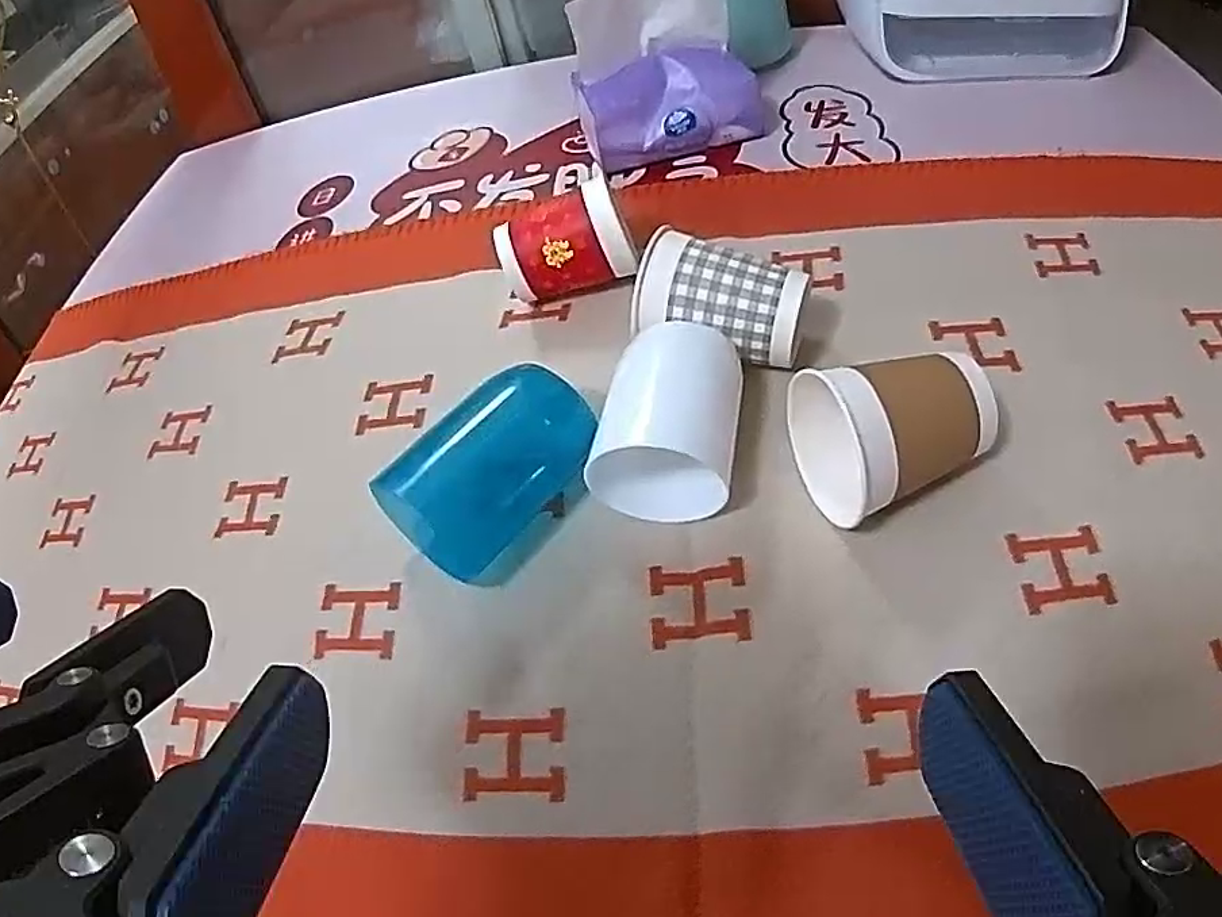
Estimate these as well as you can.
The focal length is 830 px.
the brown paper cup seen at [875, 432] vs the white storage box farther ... the white storage box
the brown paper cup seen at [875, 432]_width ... 6.3 cm
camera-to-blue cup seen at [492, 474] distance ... 40.2 cm
